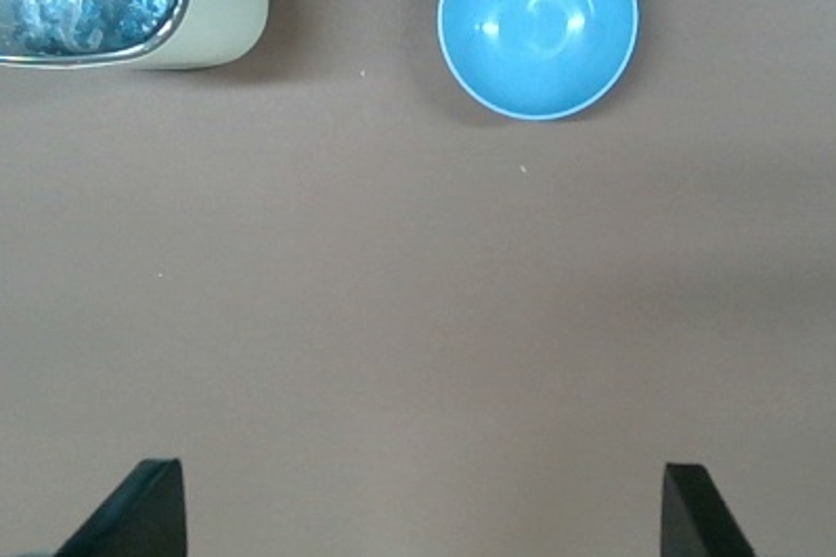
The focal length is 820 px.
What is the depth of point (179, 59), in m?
0.500
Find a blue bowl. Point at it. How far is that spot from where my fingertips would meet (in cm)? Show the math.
Where the fingertips would meet: pixel (422, 512), depth ≈ 16.4 cm
Blue bowl: pixel (539, 9), depth ≈ 58.0 cm
Ahead = object depth - fingertip depth = 58.0 - 16.4 = 41.6 cm
Right of the fingertips ≈ 5.7 cm
Down from the fingertips ≈ -20.2 cm
Straight-line distance = √(ahead² + right² + down²) = √(41.6² + 5.7² + (-20.2)²) = 46.6 cm
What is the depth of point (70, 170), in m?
0.630
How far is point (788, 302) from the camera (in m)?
0.625
